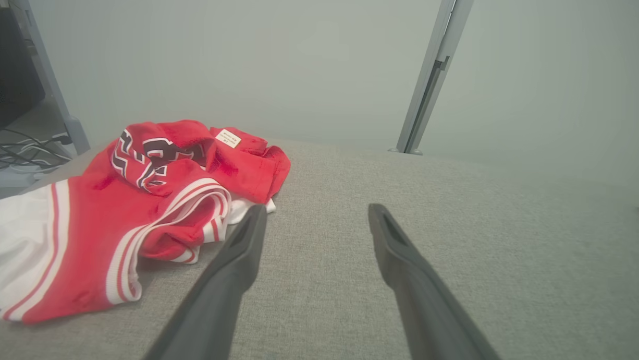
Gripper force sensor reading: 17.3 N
**Could you check if the spot at (572, 166) is closer to the camera than 200 cm? (Y/N)**
Y.

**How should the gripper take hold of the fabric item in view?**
Pinch a raised fold gently

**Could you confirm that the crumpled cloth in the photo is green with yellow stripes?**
No, it is red with white stripes

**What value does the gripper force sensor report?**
17.3 N

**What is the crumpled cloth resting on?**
A flat, greyish-beige surface

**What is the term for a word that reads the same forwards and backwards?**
A palindrome

**distance from camera to the garment at (124, 213), in cm? Number only.**
21

